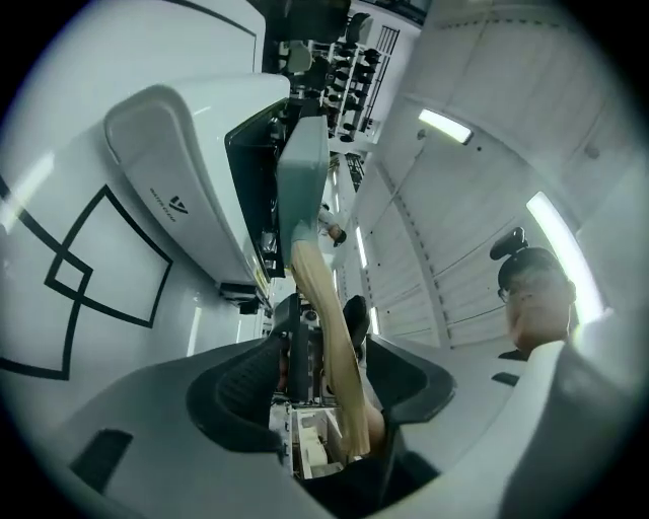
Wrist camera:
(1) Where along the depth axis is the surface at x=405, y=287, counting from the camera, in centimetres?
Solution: ~271.9 cm
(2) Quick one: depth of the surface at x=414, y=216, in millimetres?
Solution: ~2546 mm
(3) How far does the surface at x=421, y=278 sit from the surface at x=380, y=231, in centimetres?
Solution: ~176.8 cm
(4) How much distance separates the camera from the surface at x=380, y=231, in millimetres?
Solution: ~3576 mm
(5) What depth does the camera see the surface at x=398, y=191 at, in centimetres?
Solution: ~296.4 cm
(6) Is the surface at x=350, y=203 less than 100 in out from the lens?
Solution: no
